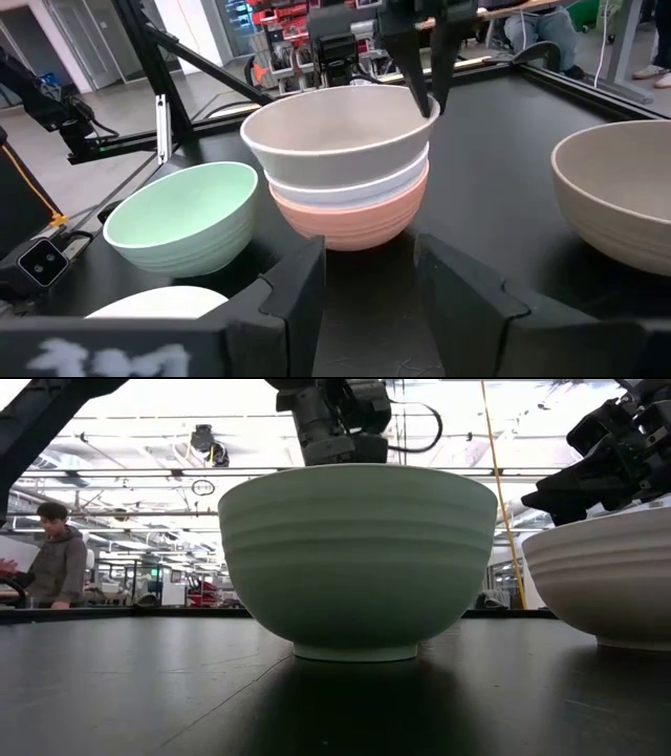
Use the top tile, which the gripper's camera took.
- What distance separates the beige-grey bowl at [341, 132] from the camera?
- Roughly 0.372 m.
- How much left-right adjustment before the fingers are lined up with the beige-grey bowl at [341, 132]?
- Left: 0.004 m.
